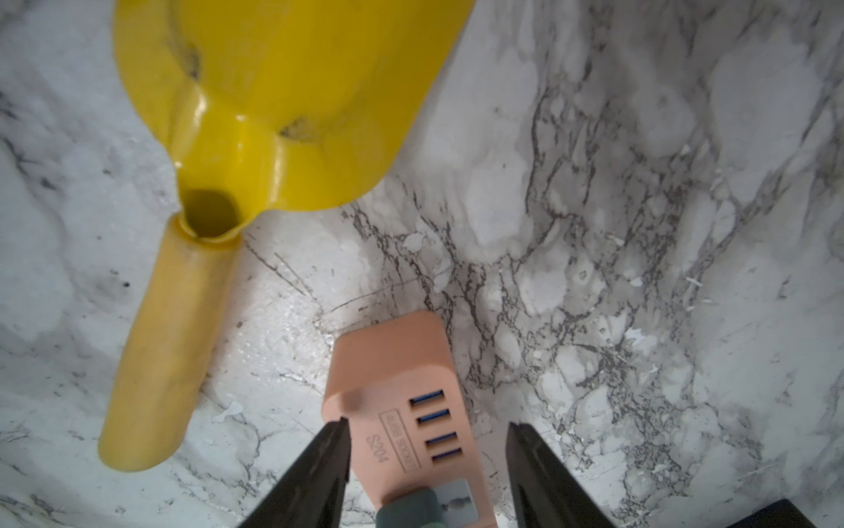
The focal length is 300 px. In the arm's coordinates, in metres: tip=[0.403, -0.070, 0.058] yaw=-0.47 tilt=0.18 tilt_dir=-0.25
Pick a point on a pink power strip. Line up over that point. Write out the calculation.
Pink power strip: at (398, 365)
Where the gripper would land: (420, 406)
Offset right in the picture ≈ -0.008 m
Offset up in the picture ≈ 0.015 m
Picture right, in the arm's axes = (cos(yaw), sin(yaw)) = (cos(-0.47), sin(-0.47)) = (0.892, -0.453)
Picture up, in the arm's axes = (-sin(yaw), cos(yaw)) = (0.453, 0.892)
Move = offset right · picture right + offset up · picture up = -0.008 · (0.892, -0.453) + 0.015 · (0.453, 0.892) = (0.000, 0.017) m
Goal = tip + move = (0.403, -0.070) + (0.000, 0.017) = (0.403, -0.053) m
Length of the move = √(0.000² + 0.017²) = 0.017 m
Lined up before the move (within 0.02 m)? 0.017 < 0.02, so yes
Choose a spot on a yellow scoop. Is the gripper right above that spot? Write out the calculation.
Yellow scoop: at (274, 91)
Where the gripper would land: (420, 406)
Offset right in the picture ≈ -0.031 m
Offset up in the picture ≈ 0.092 m
Picture right, in the arm's axes = (cos(yaw), sin(yaw)) = (cos(-0.47), sin(-0.47)) = (0.892, -0.453)
Picture up, in the arm's axes = (-sin(yaw), cos(yaw)) = (0.453, 0.892)
Move = offset right · picture right + offset up · picture up = -0.031 · (0.892, -0.453) + 0.092 · (0.453, 0.892) = (0.014, 0.096) m
Goal = tip + move = (0.403, -0.070) + (0.014, 0.096) = (0.417, 0.026) m
Length of the move = √(0.014² + 0.096²) = 0.097 m
Lined up (within 0.02 m)? 0.097 ≥ 0.02, so no
